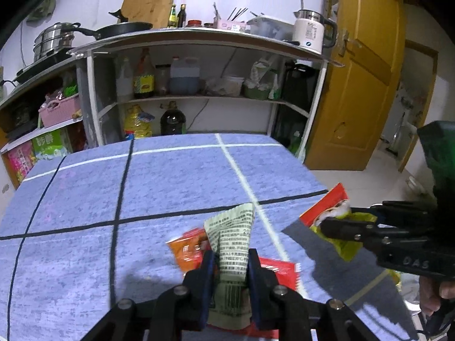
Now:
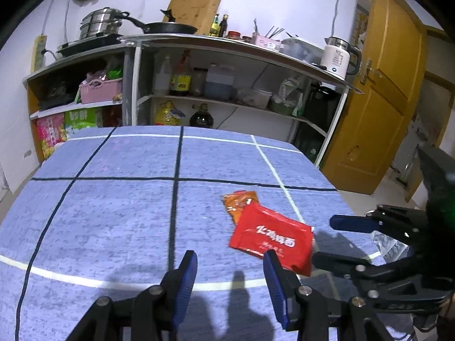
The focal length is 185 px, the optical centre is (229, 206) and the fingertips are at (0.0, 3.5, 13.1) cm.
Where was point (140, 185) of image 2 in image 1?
[78, 238]
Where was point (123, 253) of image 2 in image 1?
[71, 332]
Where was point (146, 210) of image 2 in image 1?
[85, 274]
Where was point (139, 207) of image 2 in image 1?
[78, 272]
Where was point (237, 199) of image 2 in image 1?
[188, 244]
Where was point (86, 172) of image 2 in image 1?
[33, 226]
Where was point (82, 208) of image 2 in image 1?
[31, 276]
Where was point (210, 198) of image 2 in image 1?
[156, 245]
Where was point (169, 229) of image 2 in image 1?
[109, 299]
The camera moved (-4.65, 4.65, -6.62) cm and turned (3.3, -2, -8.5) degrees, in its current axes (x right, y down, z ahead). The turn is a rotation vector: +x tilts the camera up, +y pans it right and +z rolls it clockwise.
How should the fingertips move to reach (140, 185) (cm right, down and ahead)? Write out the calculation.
In image 1: (78, 238)
Lens distortion: too large to triangulate
Estimated depth ≈ 21.9 cm
Right of the camera ≈ -11.5 cm
Down from the camera ≈ -2.7 cm
From the fingertips = (right, down, depth) - fingertips = (-11.5, -2.7, 21.9) - (0.0, 3.5, 13.1) = (-11.5, -6.2, 8.8) cm
Between the fingers? no
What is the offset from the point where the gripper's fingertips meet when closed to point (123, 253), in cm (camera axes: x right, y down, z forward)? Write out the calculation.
In image 1: (71, 332)
Lens distortion: too large to triangulate
Estimated depth ≈ 14.8 cm
Right of the camera ≈ -9.8 cm
Down from the camera ≈ 4.4 cm
From the fingertips = (right, down, depth) - fingertips = (-9.8, 4.4, 14.8) - (0.0, 3.5, 13.1) = (-9.8, 0.9, 1.7) cm
Between the fingers? no
